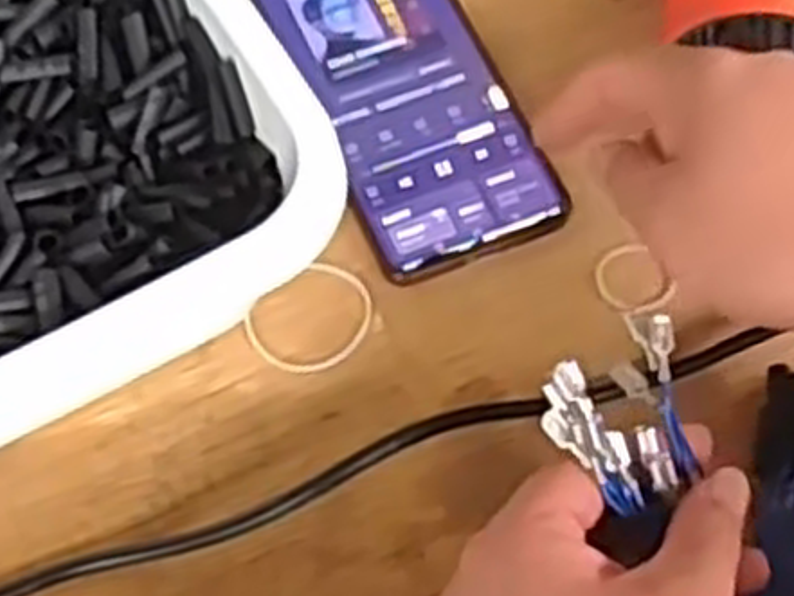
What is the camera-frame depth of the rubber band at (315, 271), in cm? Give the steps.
Edges: (263, 362), (366, 284)
Physical size across the line of sight ~ 4.8 cm
Size in pixels = sqrt((366 - 263)**2 + (362 - 284)**2) = 129 px
Focal length ~ 1390 px
Depth = focal length * physical size / size in pixels = 1390 * 4.8 / 129 = 51.7 cm
